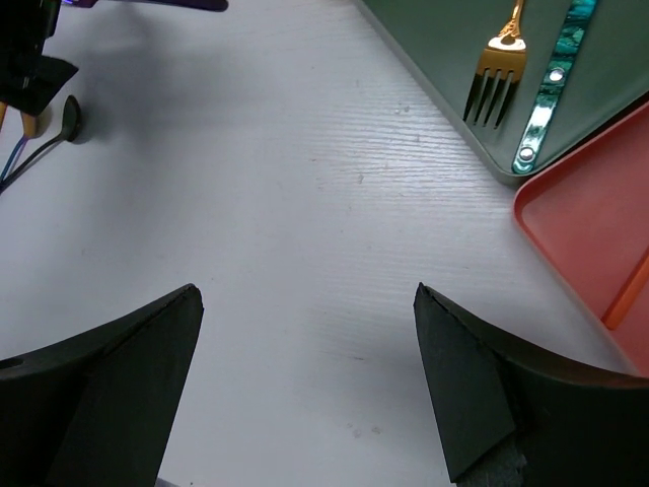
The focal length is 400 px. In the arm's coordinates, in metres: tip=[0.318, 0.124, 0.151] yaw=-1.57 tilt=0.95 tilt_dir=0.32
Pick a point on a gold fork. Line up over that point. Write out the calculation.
Gold fork: pixel (501, 65)
Where the gripper would land: (396, 274)
Offset right in the image ≈ 0.067 m
Offset up in the image ≈ 0.128 m
Image right, in the arm's axes = (cos(yaw), sin(yaw)) = (cos(-1.57), sin(-1.57)) = (0.001, -1.000)
Image up, in the arm's axes = (-sin(yaw), cos(yaw)) = (1.000, 0.001)
Move = offset right × image right + offset up × image up = 0.067 × (0.001, -1.000) + 0.128 × (1.000, 0.001) = (0.128, -0.067) m
New position = tip + move = (0.318, 0.124) + (0.128, -0.067) = (0.446, 0.057) m
Length of the move = √(0.128² + (-0.067)²) = 0.144 m
Lined up before moving (within 0.02 m)? 0.144 ≥ 0.02, so no
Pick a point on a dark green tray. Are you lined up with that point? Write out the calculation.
Dark green tray: pixel (438, 36)
Where the gripper would land: (396, 274)
Offset right in the image ≈ 0.029 m
Offset up in the image ≈ 0.157 m
Image right, in the arm's axes = (cos(yaw), sin(yaw)) = (cos(-1.57), sin(-1.57)) = (0.001, -1.000)
Image up, in the arm's axes = (-sin(yaw), cos(yaw)) = (1.000, 0.001)
Move = offset right × image right + offset up × image up = 0.029 × (0.001, -1.000) + 0.157 × (1.000, 0.001) = (0.157, -0.029) m
New position = tip + move = (0.318, 0.124) + (0.157, -0.029) = (0.475, 0.095) m
Length of the move = √(0.157² + (-0.029)²) = 0.160 m
Lined up (within 0.02 m)? 0.160 ≥ 0.02, so no
